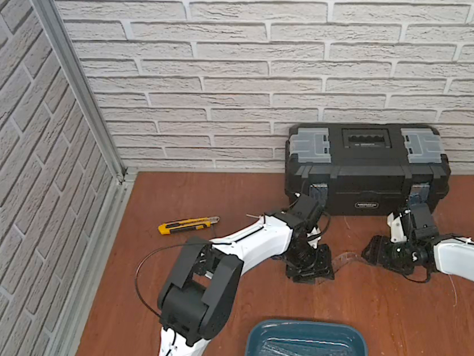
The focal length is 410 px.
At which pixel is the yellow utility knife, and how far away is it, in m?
(180, 224), 1.098 m
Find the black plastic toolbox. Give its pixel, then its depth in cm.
(394, 170), 100.7 cm
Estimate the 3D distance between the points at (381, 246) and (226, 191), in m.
0.493
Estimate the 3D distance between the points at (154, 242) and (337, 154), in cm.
52.6
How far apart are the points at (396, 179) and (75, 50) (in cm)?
82.3
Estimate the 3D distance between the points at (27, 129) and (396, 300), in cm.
88.4
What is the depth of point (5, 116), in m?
0.773
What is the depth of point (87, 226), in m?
1.100
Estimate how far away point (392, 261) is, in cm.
90.9
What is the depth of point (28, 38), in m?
0.846
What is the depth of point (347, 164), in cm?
100.8
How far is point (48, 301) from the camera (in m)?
0.931
